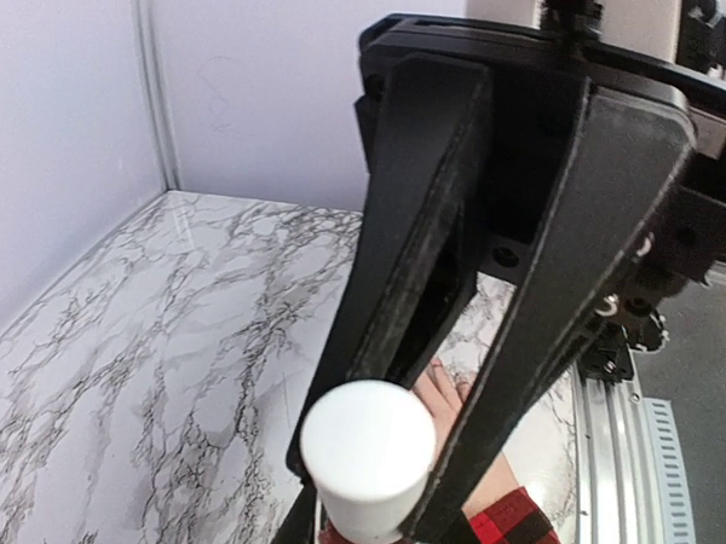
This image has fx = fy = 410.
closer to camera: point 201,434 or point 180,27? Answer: Point 201,434
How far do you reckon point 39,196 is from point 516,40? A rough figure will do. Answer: Approx. 665 mm
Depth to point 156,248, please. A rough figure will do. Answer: Approx. 575 mm
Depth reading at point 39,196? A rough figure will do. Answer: Approx. 479 mm
